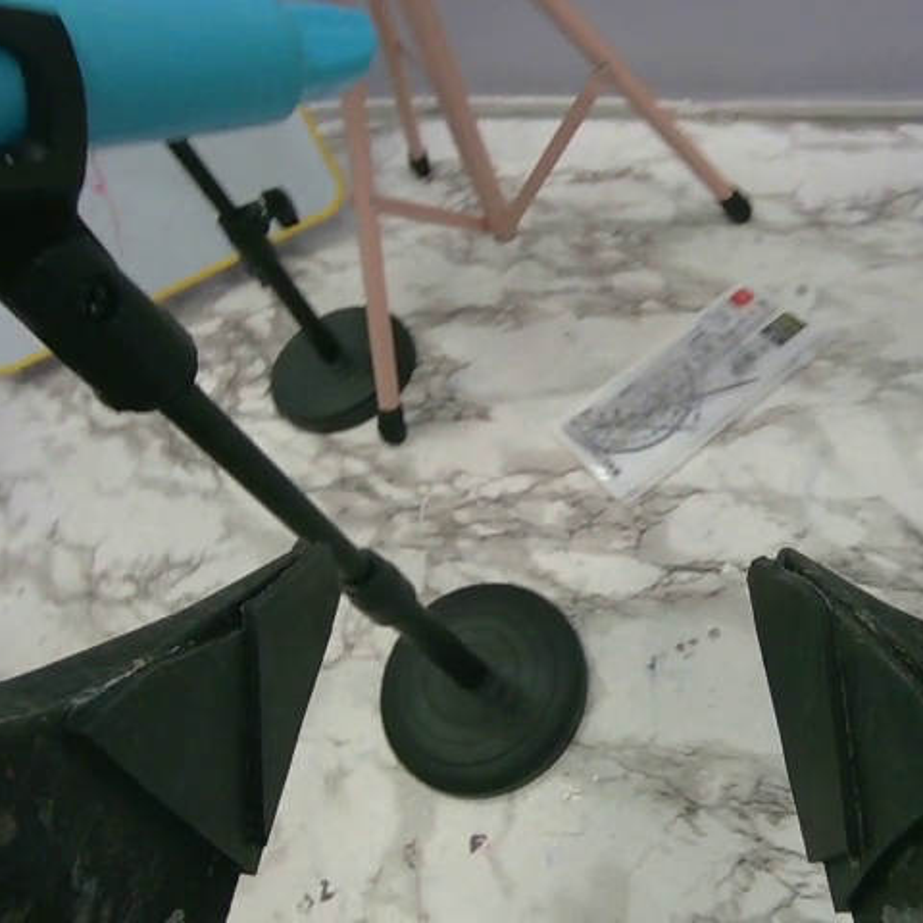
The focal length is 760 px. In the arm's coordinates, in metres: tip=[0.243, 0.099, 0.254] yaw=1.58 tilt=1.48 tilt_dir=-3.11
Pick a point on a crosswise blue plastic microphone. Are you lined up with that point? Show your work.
Crosswise blue plastic microphone: pixel (174, 68)
Going straight down, the gripper lands at: (694, 805)
Gap right in the picture ≈ -0.061 m
Gap up in the picture ≈ 0.088 m
Picture right, in the arm's axes = (cos(yaw), sin(yaw)) = (cos(1.58), sin(1.58)) = (-0.009, 1.000)
Picture up, in the arm's axes = (-sin(yaw), cos(yaw)) = (-1.000, -0.009)
Move = gap right · picture right + gap up · picture up = -0.061 · (-0.009, 1.000) + 0.088 · (-1.000, -0.009) = (-0.087, -0.062) m
New position = tip + move = (0.243, 0.099) + (-0.087, -0.062) = (0.156, 0.037) m
Length of the move = √((-0.087)² + (-0.062)²) = 0.107 m
Lined up (within 0.02 m)? 0.107 ≥ 0.02, so no
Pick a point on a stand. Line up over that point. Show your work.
Stand: pixel (485, 677)
Going straight down, the gripper lands at: (694, 805)
Gap right in the picture ≈ -0.099 m
Gap up in the picture ≈ 0.063 m
Picture right, in the arm's axes = (cos(yaw), sin(yaw)) = (cos(1.58), sin(1.58)) = (-0.009, 1.000)
Picture up, in the arm's axes = (-sin(yaw), cos(yaw)) = (-1.000, -0.009)
Move = gap right · picture right + gap up · picture up = -0.099 · (-0.009, 1.000) + 0.063 · (-1.000, -0.009) = (-0.062, -0.100) m
New position = tip + move = (0.243, 0.099) + (-0.062, -0.100) = (0.181, -0.001) m
Length of the move = √((-0.062)² + (-0.100)²) = 0.118 m
Lined up before the move (within 0.02 m)? 0.118 ≥ 0.02, so no
